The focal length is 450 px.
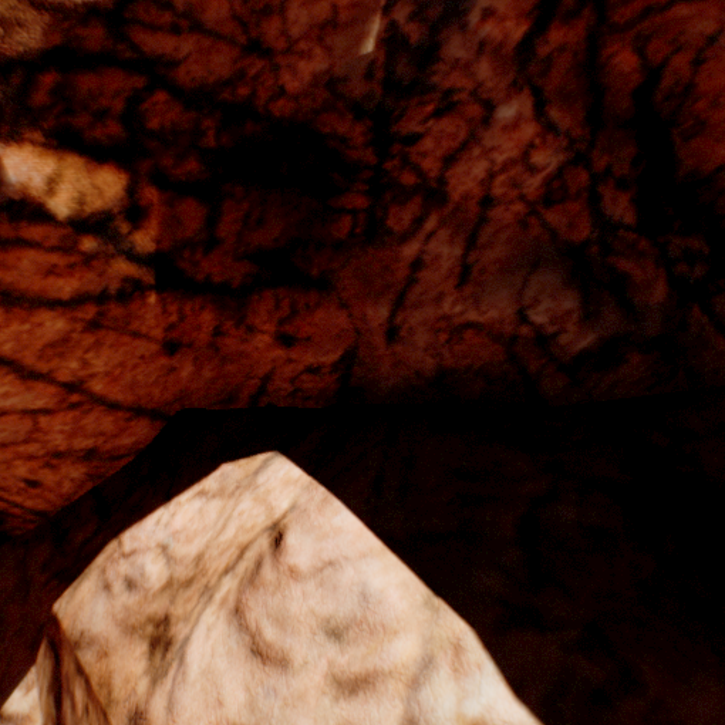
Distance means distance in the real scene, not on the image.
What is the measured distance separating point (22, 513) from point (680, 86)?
794cm

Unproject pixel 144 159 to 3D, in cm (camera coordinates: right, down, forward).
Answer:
(-191, -177, 373)

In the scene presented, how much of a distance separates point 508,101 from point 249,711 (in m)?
5.16

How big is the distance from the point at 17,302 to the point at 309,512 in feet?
9.82

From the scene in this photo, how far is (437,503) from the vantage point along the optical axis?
3.88m

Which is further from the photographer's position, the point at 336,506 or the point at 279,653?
the point at 336,506

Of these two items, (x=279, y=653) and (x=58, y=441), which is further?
(x=58, y=441)

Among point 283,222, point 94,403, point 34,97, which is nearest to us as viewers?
point 34,97

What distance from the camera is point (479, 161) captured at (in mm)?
4164

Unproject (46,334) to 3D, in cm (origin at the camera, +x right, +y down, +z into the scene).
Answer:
(-279, -25, 381)

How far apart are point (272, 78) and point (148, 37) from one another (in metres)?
1.09

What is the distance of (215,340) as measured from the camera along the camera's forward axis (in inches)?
186

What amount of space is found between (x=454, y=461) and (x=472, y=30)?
382 cm

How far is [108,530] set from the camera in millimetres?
4791

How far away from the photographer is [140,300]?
13.2 feet

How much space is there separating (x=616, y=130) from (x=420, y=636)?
461 cm

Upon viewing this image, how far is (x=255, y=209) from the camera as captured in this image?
15.1 ft

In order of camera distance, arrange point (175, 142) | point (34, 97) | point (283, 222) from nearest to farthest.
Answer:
point (34, 97) < point (175, 142) < point (283, 222)

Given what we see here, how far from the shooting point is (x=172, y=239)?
410cm

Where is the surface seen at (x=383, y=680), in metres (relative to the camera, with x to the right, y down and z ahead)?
(0.11, 1.98, 3.01)

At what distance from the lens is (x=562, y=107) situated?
4224 millimetres

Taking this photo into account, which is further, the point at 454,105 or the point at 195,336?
the point at 195,336

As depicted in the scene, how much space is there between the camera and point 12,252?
3.35 metres
